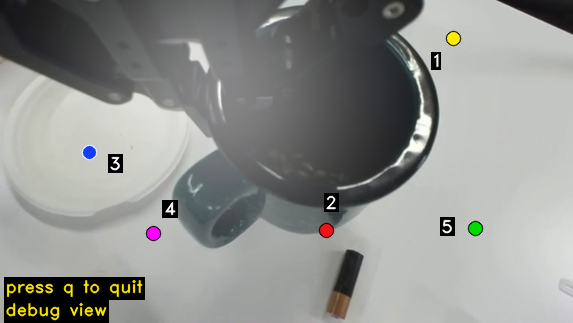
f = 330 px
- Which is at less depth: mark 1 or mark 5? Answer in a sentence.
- Mark 5 is closer.
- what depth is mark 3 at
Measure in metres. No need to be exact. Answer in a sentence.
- Mark 3 sits about 0.27 metres away.
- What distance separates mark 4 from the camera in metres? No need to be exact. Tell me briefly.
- Looks like 0.25 metres.
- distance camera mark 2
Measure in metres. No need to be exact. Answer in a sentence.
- It's 0.23 metres away.
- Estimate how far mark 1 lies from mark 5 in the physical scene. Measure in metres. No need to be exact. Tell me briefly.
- About 0.20 metres.
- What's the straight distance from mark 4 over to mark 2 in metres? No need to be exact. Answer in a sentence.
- That's roughly 0.13 metres.
